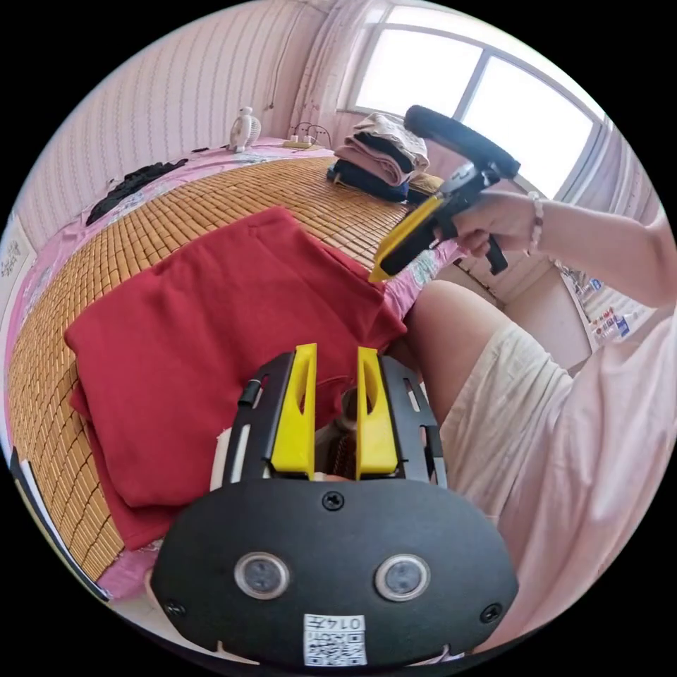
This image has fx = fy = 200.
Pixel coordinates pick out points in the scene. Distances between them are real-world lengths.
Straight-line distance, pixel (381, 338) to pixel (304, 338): 12.1 centimetres.
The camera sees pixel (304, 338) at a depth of 23.6 centimetres.
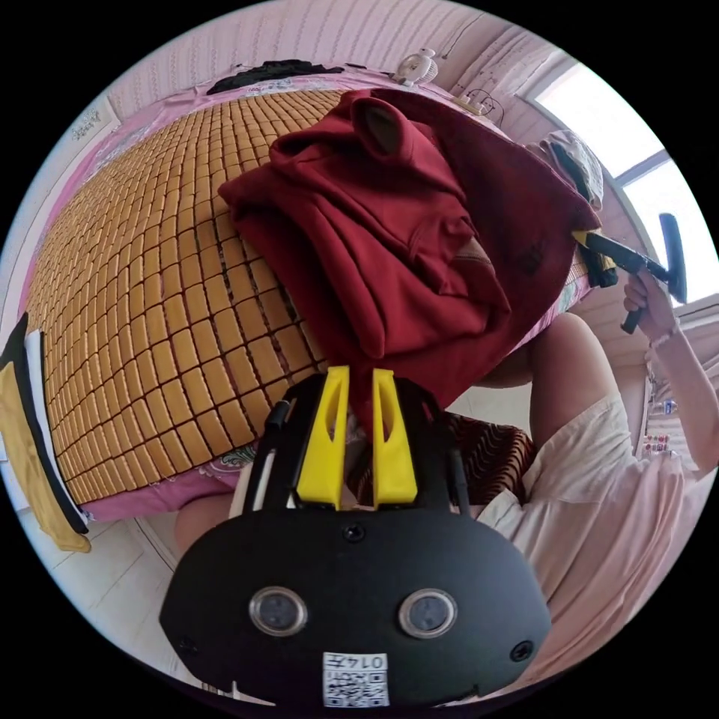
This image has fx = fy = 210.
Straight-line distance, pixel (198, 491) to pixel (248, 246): 26.7 centimetres.
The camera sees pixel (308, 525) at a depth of 4.6 centimetres.
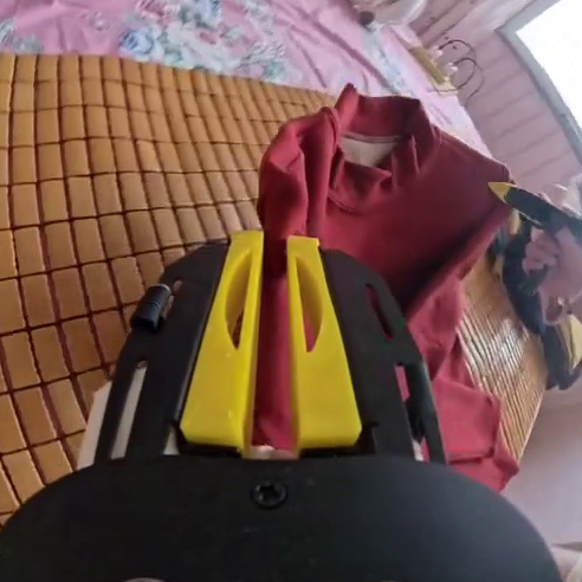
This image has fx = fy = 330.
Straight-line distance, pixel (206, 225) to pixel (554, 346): 103.8 centimetres.
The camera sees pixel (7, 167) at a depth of 21.1 centimetres.
